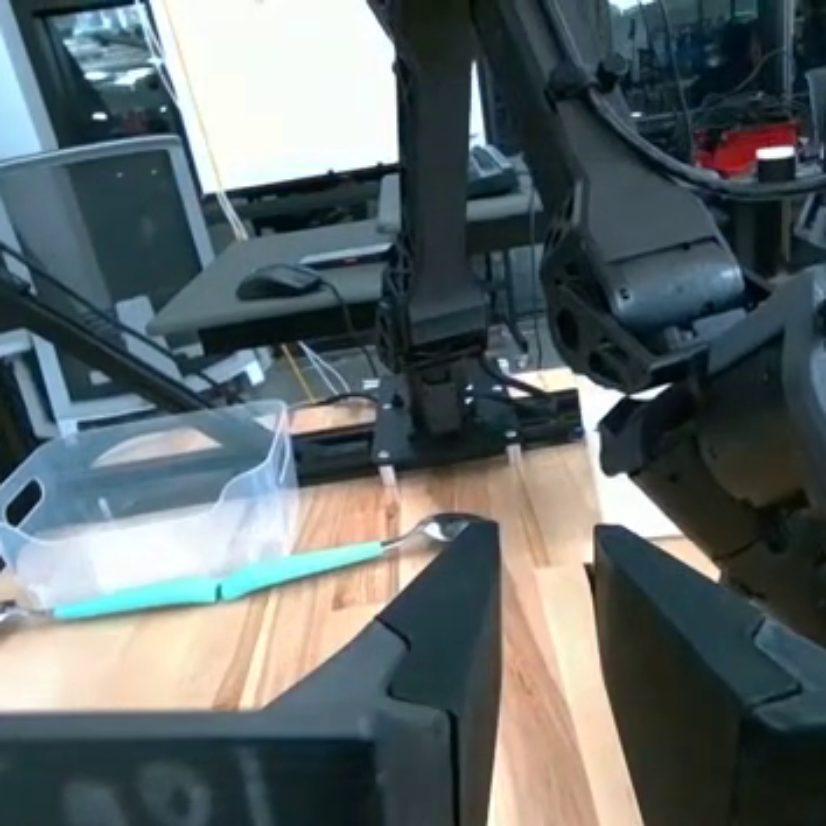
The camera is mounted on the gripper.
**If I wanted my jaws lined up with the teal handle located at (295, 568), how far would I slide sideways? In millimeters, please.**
left: 140 mm

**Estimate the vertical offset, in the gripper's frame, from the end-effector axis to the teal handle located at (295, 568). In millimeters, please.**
down: 221 mm

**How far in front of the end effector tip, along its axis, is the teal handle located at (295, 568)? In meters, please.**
around 0.351 m

